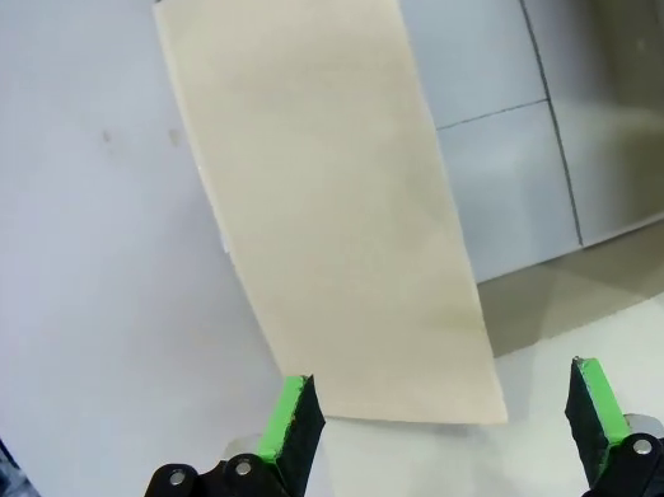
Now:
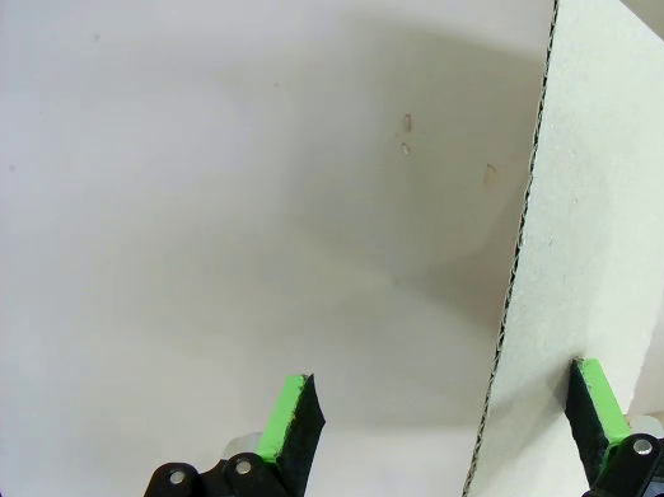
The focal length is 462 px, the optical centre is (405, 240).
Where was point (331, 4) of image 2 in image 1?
[41, 90]
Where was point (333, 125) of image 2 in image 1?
[71, 163]
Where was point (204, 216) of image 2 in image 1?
[40, 254]
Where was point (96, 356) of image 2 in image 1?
[36, 369]
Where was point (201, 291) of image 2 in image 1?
[60, 301]
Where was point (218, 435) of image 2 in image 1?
[117, 398]
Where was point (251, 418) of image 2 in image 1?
[127, 378]
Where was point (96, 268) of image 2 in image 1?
[12, 312]
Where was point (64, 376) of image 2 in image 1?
[30, 391]
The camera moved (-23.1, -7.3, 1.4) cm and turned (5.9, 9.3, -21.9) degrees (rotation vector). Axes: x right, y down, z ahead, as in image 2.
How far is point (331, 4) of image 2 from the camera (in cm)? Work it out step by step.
Match in image 1: (41, 90)
Lens distortion: too large to triangulate
Depth by eye ~ 22.9 cm
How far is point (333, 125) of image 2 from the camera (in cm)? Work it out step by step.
Match in image 1: (71, 163)
Lens distortion: too large to triangulate
Depth by eye ~ 24.5 cm
